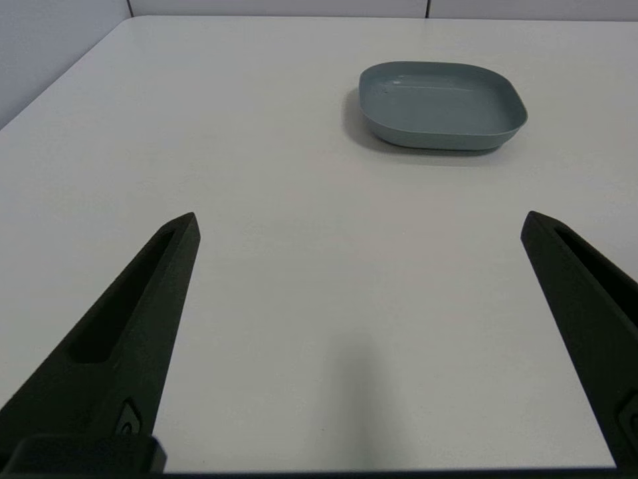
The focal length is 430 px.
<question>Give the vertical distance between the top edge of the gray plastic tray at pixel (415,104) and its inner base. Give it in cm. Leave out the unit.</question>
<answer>1.8</answer>
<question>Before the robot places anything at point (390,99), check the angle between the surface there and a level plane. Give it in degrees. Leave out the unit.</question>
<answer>5</answer>
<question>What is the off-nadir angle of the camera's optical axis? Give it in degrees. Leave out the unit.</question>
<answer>47</answer>
